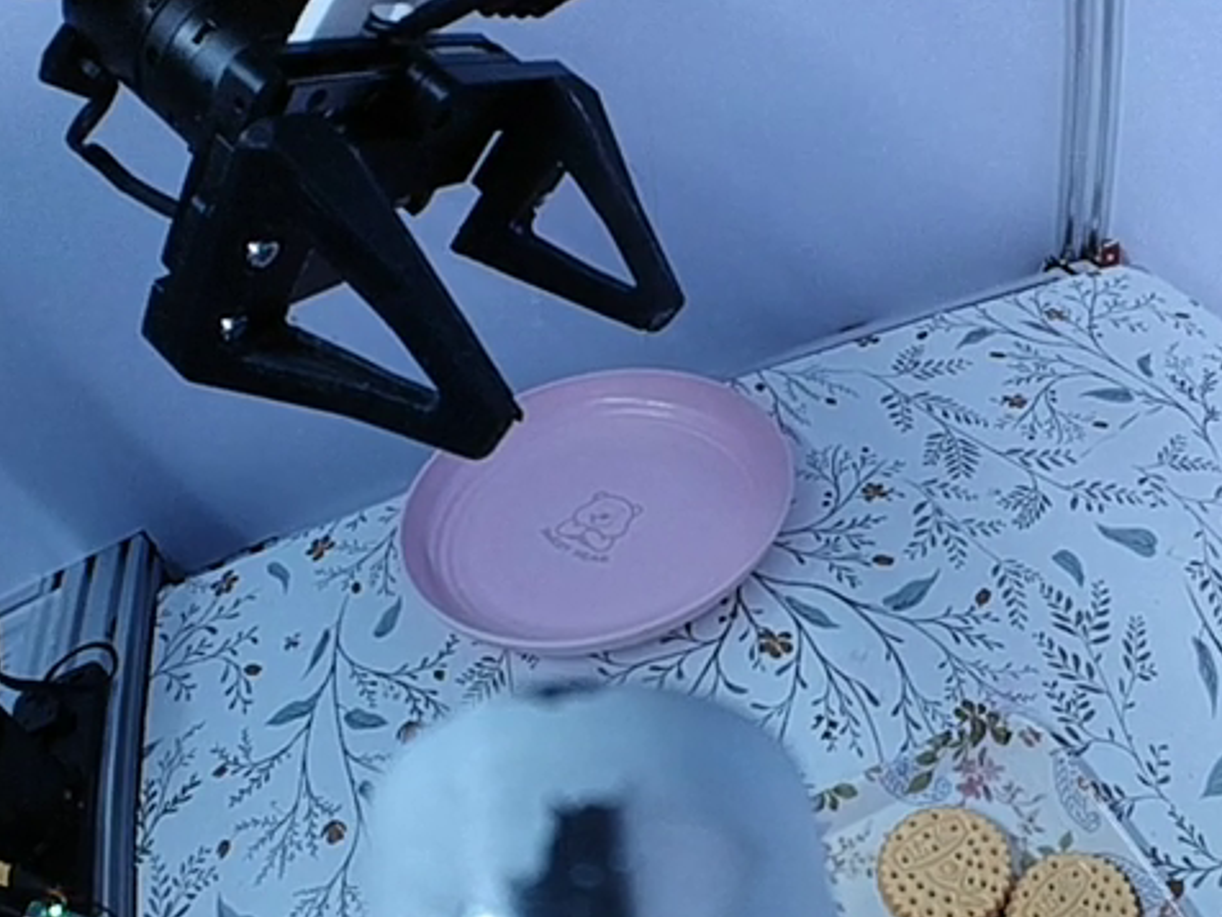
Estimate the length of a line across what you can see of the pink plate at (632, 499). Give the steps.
Physical size ≈ 19.4 cm
Opposite edges: (407, 560), (788, 465)
Apparent size = sqrt((788 - 407)^2 + (560 - 465)^2) = 393 px
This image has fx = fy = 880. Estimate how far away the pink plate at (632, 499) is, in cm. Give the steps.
Distance = focal length * physical size / apparent size = 880 * 19.4 / 393 = 43.4 cm
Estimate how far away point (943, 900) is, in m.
0.27
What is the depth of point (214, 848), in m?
0.35
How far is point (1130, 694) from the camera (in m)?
0.32
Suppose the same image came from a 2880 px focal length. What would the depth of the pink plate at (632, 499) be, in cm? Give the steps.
Distance = focal length * physical size / apparent size = 2880 * 19.4 / 393 = 142.2 cm
